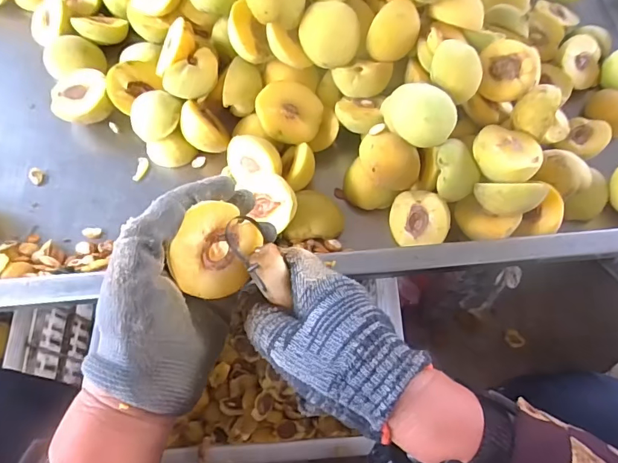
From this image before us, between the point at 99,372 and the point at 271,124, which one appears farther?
the point at 271,124

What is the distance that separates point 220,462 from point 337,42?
17.18 inches

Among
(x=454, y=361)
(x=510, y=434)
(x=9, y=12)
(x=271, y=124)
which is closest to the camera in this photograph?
(x=510, y=434)

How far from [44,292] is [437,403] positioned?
324mm

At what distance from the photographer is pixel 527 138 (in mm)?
391

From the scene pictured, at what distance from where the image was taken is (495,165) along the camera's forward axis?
0.373m

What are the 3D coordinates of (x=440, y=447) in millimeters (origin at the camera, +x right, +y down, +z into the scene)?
(72, 119, 234)

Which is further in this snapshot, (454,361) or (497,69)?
(454,361)

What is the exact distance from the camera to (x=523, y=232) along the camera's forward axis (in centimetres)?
40.4

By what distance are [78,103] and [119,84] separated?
0.150 ft

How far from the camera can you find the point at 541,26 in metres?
0.508

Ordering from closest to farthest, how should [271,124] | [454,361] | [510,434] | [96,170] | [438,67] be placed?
1. [510,434]
2. [438,67]
3. [271,124]
4. [96,170]
5. [454,361]

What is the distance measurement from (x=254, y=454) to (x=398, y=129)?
36.3cm

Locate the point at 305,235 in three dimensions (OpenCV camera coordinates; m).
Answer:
(-0.003, 0.004, 0.417)

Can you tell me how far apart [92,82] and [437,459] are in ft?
1.544

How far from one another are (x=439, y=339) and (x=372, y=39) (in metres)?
0.556

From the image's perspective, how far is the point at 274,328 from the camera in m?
0.263

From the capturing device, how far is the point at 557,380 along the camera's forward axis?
0.349 m

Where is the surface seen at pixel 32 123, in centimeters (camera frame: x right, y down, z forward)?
(-29.9, -11.7, 50.1)

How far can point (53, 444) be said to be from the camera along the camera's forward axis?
0.244 metres

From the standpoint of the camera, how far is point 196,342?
26.9 centimetres

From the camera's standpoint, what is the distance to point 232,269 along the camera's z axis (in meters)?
0.292

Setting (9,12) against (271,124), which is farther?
(9,12)
